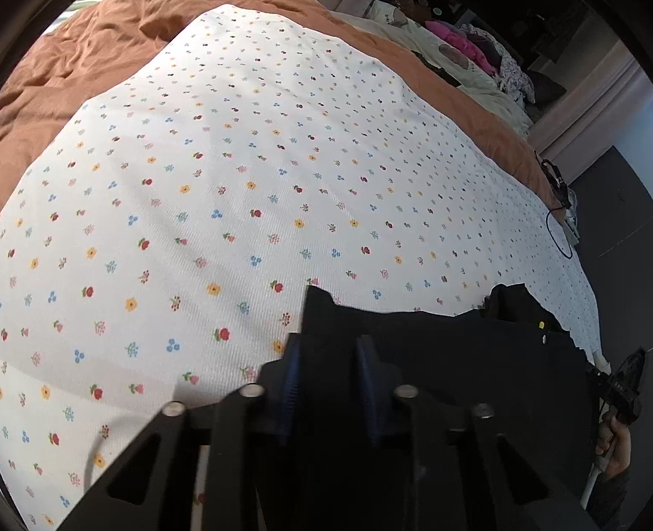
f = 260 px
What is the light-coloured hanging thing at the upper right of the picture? A curtain
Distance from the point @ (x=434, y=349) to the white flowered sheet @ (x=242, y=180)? 16.8 cm
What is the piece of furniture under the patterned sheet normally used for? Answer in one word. Sleeping
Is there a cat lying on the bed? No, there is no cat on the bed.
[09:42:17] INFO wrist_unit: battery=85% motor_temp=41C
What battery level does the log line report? The log line reports a battery level of 85%.
